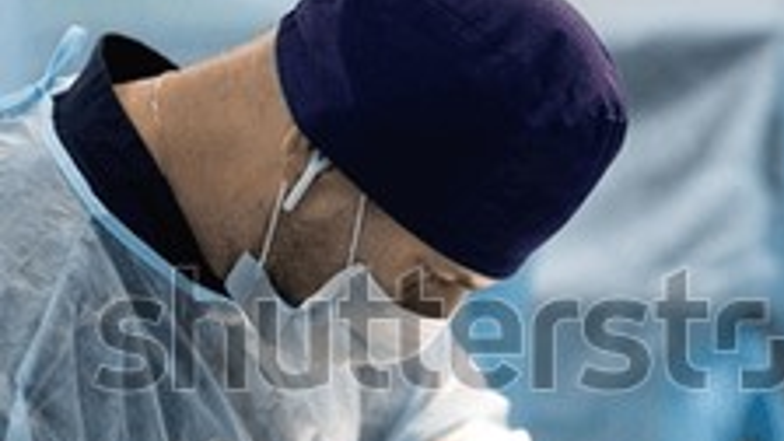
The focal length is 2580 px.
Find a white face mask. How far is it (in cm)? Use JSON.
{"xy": [327, 309], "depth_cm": 160.2}
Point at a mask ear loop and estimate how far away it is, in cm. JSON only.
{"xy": [292, 197], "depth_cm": 154.8}
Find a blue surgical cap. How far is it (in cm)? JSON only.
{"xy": [453, 99], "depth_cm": 152.6}
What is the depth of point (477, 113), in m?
1.529
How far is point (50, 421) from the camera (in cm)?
147.5
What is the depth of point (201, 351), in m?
1.573
